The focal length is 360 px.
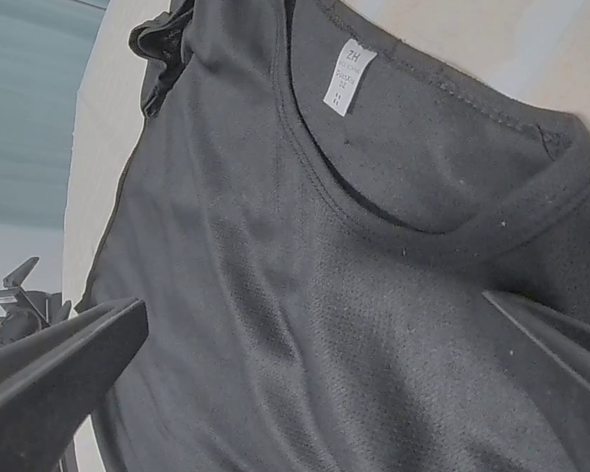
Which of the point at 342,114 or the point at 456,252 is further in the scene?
the point at 342,114

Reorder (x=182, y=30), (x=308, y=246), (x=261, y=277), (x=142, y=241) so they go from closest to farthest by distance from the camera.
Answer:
(x=308, y=246)
(x=261, y=277)
(x=182, y=30)
(x=142, y=241)

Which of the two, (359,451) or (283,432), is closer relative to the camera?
(359,451)

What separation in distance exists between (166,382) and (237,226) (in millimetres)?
160

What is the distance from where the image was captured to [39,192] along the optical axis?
78.48 inches

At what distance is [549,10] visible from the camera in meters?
0.081

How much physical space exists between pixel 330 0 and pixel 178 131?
0.591 feet

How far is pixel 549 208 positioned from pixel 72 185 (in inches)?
42.69

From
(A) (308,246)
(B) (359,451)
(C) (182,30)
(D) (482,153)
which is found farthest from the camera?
(C) (182,30)

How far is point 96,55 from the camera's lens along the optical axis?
945 mm

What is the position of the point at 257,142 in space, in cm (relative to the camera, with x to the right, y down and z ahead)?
(-2.1, -5.1, 19.5)

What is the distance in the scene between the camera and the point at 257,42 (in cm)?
19.2

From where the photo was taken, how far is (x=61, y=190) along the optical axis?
2052mm

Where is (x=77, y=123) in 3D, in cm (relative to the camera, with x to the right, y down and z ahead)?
(-74.1, -33.8, 106.7)

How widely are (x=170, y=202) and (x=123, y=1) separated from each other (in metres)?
0.736

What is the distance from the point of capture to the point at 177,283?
271mm

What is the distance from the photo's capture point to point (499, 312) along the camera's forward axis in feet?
0.288

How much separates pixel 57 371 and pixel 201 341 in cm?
17.9

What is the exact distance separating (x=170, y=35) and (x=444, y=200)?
0.269 m

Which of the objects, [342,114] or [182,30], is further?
[182,30]

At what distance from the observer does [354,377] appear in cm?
13.5

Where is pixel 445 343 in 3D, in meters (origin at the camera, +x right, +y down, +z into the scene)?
(0.047, 0.036, 0.113)

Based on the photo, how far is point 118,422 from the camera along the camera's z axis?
410 mm
